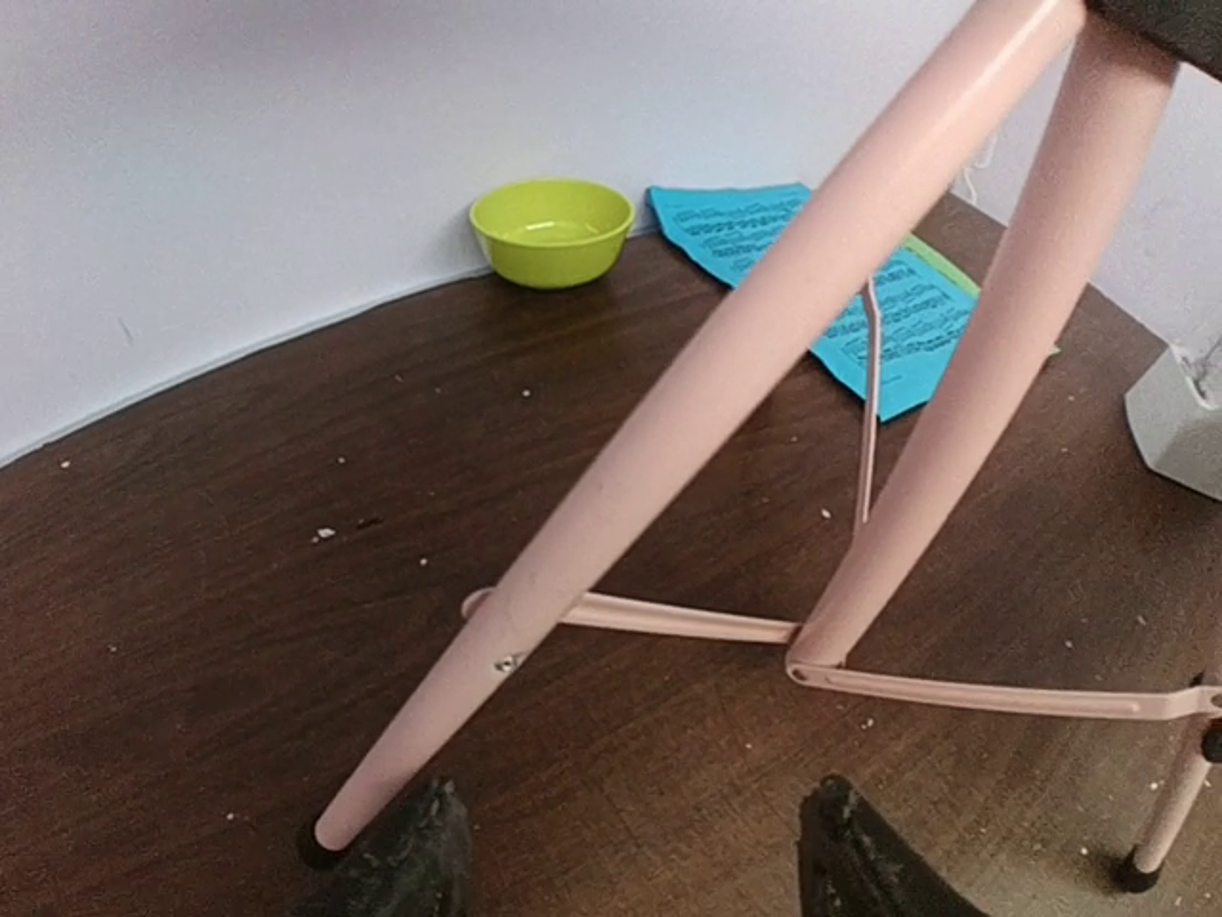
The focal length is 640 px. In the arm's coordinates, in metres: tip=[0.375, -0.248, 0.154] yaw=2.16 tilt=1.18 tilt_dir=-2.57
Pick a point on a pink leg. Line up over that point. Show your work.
Pink leg: at (898, 170)
Going straight down, the gripper lands at: (610, 901)
Gap right in the image ≈ 0.027 m
Gap up in the image ≈ 0.049 m
Image right, in the arm's axes = (cos(yaw), sin(yaw)) = (cos(2.16), sin(2.16)) = (-0.556, 0.831)
Image up, in the arm's axes = (-sin(yaw), cos(yaw)) = (-0.831, -0.556)
Move = gap right · image right + gap up · image up = 0.027 · (-0.556, 0.831) + 0.049 · (-0.831, -0.556) = (-0.056, -0.005) m
New position = tip + move = (0.375, -0.248) + (-0.056, -0.005) = (0.319, -0.253) m
Length of the move = √((-0.056)² + (-0.005)²) = 0.056 m
Lined up before moving (within 0.02 m)? 0.056 ≥ 0.02, so no
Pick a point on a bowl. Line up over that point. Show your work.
Bowl: at (575, 214)
Going straight down, the gripper lands at: (610, 901)
Gap right in the image ≈ -0.042 m
Gap up in the image ≈ 0.435 m
Image right, in the arm's axes = (cos(yaw), sin(yaw)) = (cos(2.16), sin(2.16)) = (-0.556, 0.831)
Image up, in the arm's axes = (-sin(yaw), cos(yaw)) = (-0.831, -0.556)
Move = gap right · image right + gap up · image up = -0.042 · (-0.556, 0.831) + 0.435 · (-0.831, -0.556) = (-0.338, -0.277) m
New position = tip + move = (0.375, -0.248) + (-0.338, -0.277) = (0.037, -0.525) m
Length of the move = √((-0.338)² + (-0.277)²) = 0.437 m
Lined up before moving (within 0.02 m)? 0.437 ≥ 0.02, so no
